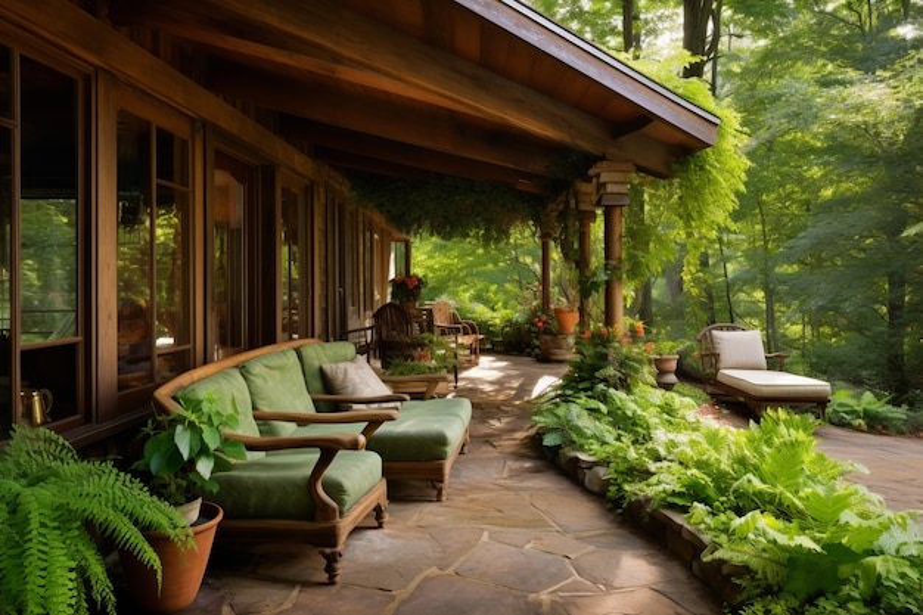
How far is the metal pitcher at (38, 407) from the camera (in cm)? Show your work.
Edges: (36, 388), (36, 426)
Real size ≈ 14.9 cm
Apparent size = 426 - 388 = 38 px
Focal length ≈ 640 px
Distance from the camera = focal length * real size / apparent size = 640 * 14.9 / 38 = 250.9 cm
